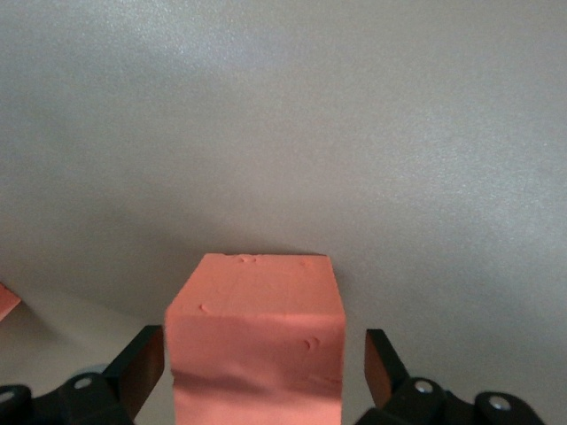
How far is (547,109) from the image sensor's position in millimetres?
156

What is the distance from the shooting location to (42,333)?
0.183 meters

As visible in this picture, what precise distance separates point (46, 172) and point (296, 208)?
121mm

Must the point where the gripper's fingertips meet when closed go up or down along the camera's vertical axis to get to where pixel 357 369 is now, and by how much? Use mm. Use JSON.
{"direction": "down", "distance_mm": 22}

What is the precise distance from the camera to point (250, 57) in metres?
0.150

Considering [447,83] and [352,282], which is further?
[352,282]

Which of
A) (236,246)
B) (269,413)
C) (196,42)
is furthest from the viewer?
(236,246)

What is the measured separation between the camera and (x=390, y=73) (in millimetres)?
152

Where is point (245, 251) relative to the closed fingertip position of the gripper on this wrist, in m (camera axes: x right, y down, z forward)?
(-0.010, -0.044, 0.008)

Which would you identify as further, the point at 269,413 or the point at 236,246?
the point at 236,246

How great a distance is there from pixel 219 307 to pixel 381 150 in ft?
0.331

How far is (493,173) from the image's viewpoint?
0.162m

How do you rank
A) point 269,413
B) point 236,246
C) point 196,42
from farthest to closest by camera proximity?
point 236,246
point 196,42
point 269,413

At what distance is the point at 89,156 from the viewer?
0.161m

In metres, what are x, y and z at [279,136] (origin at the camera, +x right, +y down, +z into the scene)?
(-0.003, -0.037, 0.159)

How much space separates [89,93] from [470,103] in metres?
0.173

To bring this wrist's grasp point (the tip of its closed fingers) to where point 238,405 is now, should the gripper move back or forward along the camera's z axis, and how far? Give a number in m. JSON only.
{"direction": "back", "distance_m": 0.041}

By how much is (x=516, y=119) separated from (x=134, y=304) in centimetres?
20.7

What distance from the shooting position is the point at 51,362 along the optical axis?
187 millimetres

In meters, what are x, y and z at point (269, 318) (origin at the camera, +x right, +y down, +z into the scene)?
(-0.006, 0.034, 0.116)

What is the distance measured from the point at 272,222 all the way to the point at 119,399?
3.69 inches

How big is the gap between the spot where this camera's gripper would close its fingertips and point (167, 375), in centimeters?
6.6

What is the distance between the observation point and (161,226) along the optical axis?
0.553 feet

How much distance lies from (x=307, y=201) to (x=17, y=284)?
15.6 centimetres

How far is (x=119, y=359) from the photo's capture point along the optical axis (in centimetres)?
12.0

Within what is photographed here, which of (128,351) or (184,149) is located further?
(184,149)

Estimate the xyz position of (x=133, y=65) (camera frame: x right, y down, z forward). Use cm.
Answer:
(-6.8, -6.7, 15.1)
